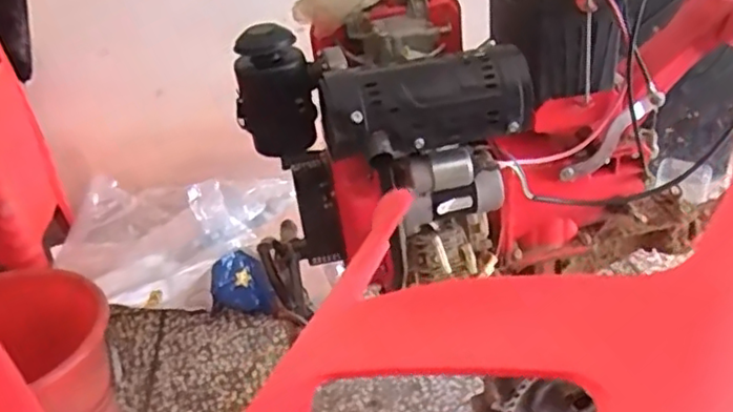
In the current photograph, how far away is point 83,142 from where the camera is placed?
5.833 feet

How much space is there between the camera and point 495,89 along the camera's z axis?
32.85 inches

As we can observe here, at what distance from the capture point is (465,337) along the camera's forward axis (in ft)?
1.064

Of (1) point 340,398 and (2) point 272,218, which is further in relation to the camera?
(2) point 272,218

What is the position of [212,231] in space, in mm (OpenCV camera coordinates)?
(-343, 57, 1472)

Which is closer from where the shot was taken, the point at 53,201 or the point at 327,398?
the point at 327,398

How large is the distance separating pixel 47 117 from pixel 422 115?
132.6cm

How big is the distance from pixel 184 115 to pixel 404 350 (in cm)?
155.0

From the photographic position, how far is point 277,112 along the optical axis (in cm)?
93.7

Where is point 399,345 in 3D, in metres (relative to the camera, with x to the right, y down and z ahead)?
(0.017, 0.072, 0.340)

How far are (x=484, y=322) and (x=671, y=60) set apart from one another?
2.907ft

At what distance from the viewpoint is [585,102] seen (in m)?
0.968

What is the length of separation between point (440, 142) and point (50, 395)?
0.694m

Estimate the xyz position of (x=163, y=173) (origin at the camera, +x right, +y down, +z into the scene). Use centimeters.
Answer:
(-55.2, -8.7, 179.6)

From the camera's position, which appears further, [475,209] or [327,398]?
[327,398]

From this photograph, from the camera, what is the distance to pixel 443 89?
0.839 m

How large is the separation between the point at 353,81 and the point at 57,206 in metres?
1.240

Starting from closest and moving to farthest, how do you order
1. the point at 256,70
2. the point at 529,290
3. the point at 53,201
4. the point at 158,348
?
the point at 529,290, the point at 256,70, the point at 158,348, the point at 53,201

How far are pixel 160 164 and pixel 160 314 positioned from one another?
41.5cm

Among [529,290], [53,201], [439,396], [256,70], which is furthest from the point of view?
[53,201]

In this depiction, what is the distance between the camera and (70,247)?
53.41 inches

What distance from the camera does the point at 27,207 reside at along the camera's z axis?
156.4cm

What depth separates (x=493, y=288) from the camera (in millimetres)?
344
